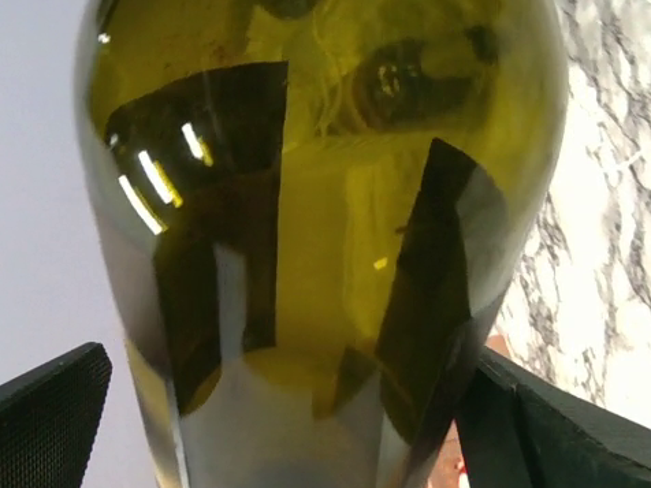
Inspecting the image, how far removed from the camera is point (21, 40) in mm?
649

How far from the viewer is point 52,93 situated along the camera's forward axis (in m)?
0.654

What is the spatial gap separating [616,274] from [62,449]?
0.306 metres

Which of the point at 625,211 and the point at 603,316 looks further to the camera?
the point at 603,316

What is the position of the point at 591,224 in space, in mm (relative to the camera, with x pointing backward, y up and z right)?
(-348, 11, 153)

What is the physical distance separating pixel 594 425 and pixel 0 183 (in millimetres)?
673

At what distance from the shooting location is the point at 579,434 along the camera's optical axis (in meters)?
0.087

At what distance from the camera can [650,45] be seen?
0.296 metres

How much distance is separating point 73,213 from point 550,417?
642 millimetres

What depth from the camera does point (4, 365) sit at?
0.617 m

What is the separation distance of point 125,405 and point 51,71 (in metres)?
0.381

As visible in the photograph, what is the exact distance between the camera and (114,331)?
653mm

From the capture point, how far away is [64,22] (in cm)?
66.4

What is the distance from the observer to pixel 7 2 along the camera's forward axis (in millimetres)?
648

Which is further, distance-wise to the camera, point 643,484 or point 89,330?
point 89,330

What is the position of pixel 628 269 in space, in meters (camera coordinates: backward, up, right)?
(-0.323, -0.014, 0.163)

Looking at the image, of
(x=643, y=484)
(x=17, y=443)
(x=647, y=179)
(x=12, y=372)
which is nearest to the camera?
(x=643, y=484)
